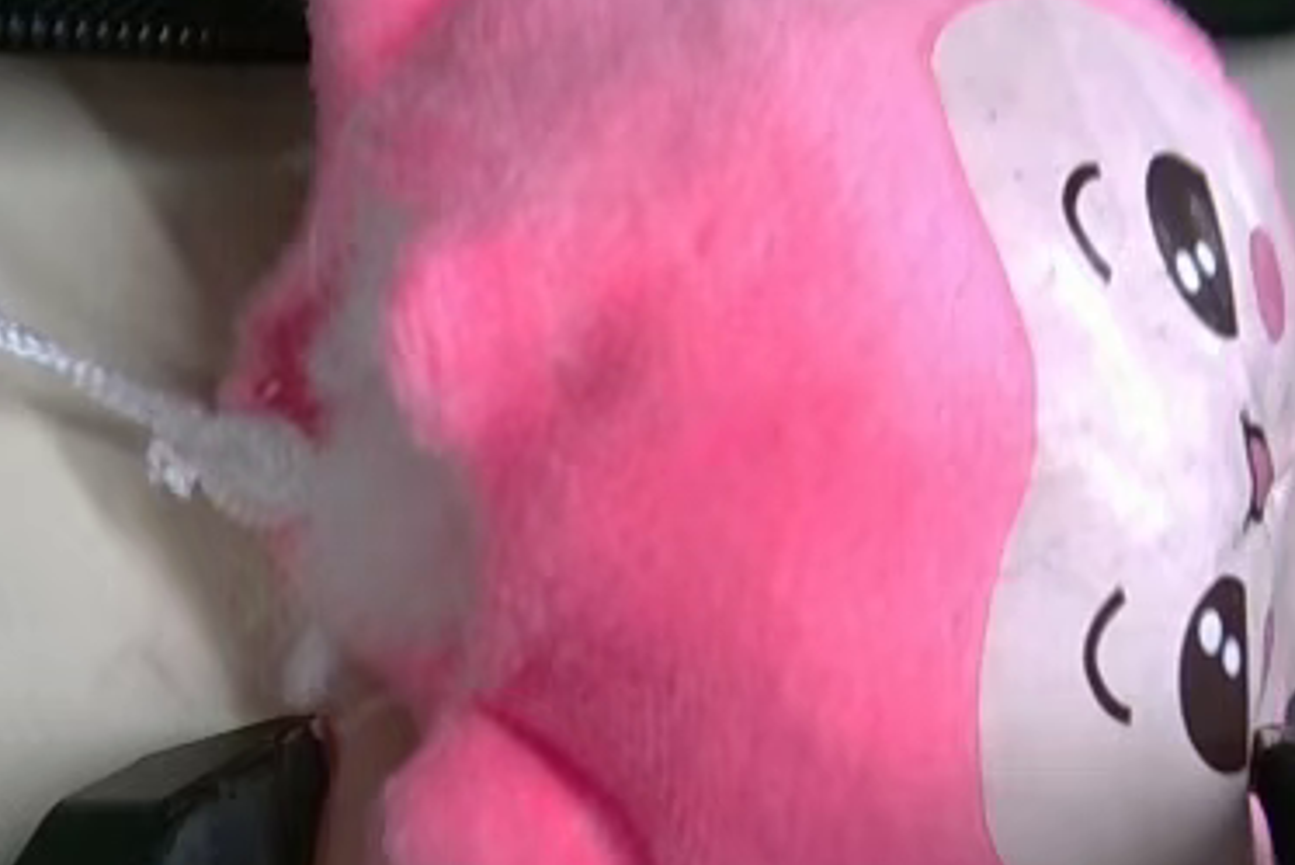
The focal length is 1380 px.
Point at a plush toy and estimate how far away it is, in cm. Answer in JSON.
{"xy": [775, 338], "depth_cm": 8.1}
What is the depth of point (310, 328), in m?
0.091
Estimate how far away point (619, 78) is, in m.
0.084
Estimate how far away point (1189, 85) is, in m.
0.110
